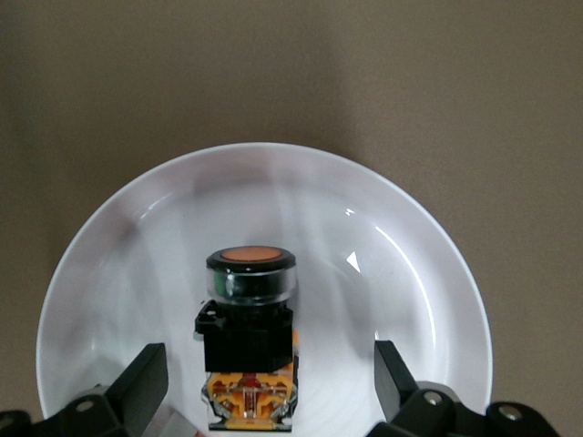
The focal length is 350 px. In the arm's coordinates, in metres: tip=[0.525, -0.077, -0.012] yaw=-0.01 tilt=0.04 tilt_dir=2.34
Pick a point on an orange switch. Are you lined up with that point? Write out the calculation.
Orange switch: pixel (248, 344)
Spot straight below the gripper: (270, 348)
Gap right in the picture ~ -0.004 m
Gap up in the picture ~ 0.017 m
Picture right, in the arm's axes = (cos(yaw), sin(yaw)) = (cos(-0.01), sin(-0.01)) = (1.000, -0.010)
Picture up, in the arm's axes = (-sin(yaw), cos(yaw)) = (0.010, 1.000)
Move = gap right * picture right + gap up * picture up = -0.004 * (1.000, -0.010) + 0.017 * (0.010, 1.000) = (-0.004, 0.017) m
Target = tip + move = (0.525, -0.077) + (-0.004, 0.017) = (0.521, -0.060) m
Distance to move = sqrt((-0.004)**2 + 0.017**2) = 0.017 m
Lined up (within 0.02 m)? 0.017 < 0.02, so yes
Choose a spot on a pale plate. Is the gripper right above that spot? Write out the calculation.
Pale plate: pixel (401, 264)
Spot straight below the gripper: (270, 348)
Gap right in the picture ~ 0.058 m
Gap up in the picture ~ 0.041 m
Picture right, in the arm's axes = (cos(yaw), sin(yaw)) = (cos(-0.01), sin(-0.01)) = (1.000, -0.010)
Picture up, in the arm's axes = (-sin(yaw), cos(yaw)) = (0.010, 1.000)
Move = gap right * picture right + gap up * picture up = 0.058 * (1.000, -0.010) + 0.041 * (0.010, 1.000) = (0.058, 0.040) m
Target = tip + move = (0.525, -0.077) + (0.058, 0.040) = (0.583, -0.037) m
Distance to move = sqrt(0.058**2 + 0.040**2) = 0.070 m
Lined up (within 0.02 m)? 0.070 >= 0.02, so no
